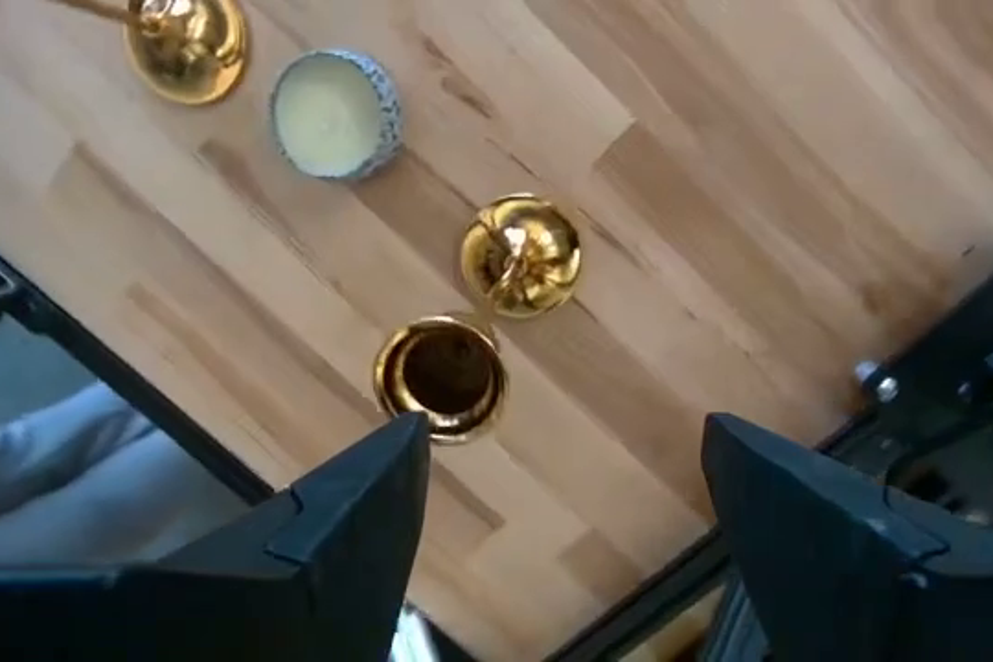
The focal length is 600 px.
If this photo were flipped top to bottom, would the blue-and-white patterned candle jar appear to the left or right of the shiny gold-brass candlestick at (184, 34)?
Right

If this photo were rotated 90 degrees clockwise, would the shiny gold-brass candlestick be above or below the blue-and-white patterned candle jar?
Above

